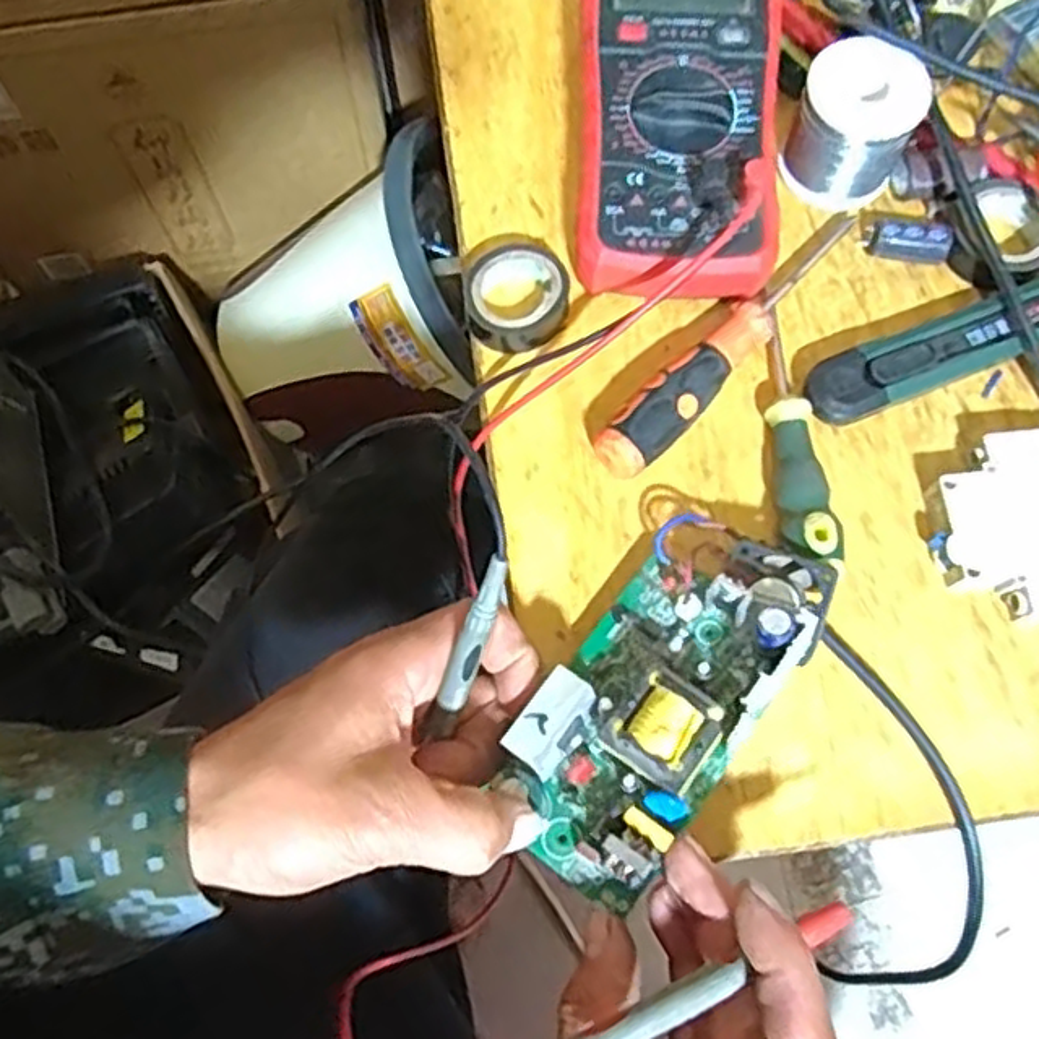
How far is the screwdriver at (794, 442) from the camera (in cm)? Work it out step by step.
Edge pixels: (771, 311), (838, 572)
Physical size across the line of sight ≈ 11.4 cm
Size in pixels = √((838 − 771)² + (572 − 311)²) = 269 px
Focal length ≈ 920 px
Depth = focal length × physical size ÷ size in pixels = 920 × 11.4 ÷ 269 = 39.0 cm
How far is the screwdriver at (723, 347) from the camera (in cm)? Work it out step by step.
Edge pixels: (854, 214), (607, 468)
Physical size across the line of sight ≈ 15.6 cm
Size in pixels = √((854 − 607)² + (468 − 214)²) = 354 px
Depth = focal length × physical size ÷ size in pixels = 920 × 15.6 ÷ 354 = 40.5 cm
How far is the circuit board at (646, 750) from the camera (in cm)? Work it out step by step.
Edge pixels: (778, 552), (555, 875)
Physical size across the line of sight ≈ 14.4 cm
Size in pixels = √((778 − 555)² + (875 − 552)²) = 393 px
Depth = focal length × physical size ÷ size in pixels = 920 × 14.4 ÷ 393 = 33.7 cm
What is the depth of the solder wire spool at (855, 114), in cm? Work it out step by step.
Edge pixels: (891, 43), (811, 205)
Physical size across the line of sight ≈ 8.3 cm
Size in pixels = √((891 − 811)² + (205 − 43)²) = 181 px
Depth = focal length × physical size ÷ size in pixels = 920 × 8.3 ÷ 181 = 42.2 cm
